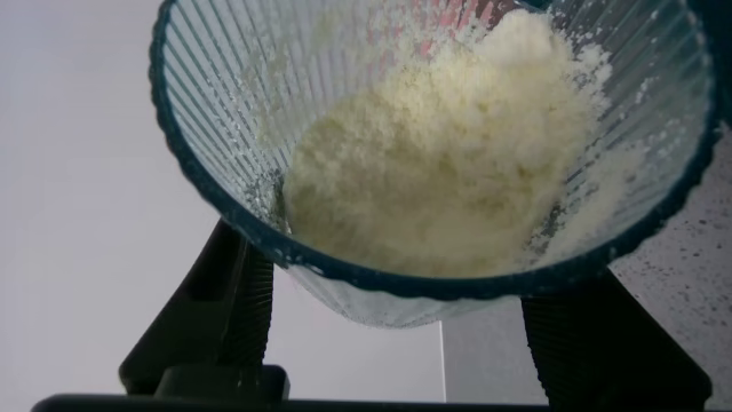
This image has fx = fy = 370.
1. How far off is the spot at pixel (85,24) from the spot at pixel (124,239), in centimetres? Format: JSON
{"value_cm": 27.4}
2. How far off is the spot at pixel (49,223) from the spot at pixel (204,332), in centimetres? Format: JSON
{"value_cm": 53.4}
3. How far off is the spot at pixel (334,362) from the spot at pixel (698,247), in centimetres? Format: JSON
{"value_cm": 56.2}
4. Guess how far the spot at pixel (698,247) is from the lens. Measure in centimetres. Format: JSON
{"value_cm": 20.8}
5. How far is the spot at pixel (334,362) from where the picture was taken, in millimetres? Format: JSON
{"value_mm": 650}
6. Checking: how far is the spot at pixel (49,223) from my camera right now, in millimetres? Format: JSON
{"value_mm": 467}
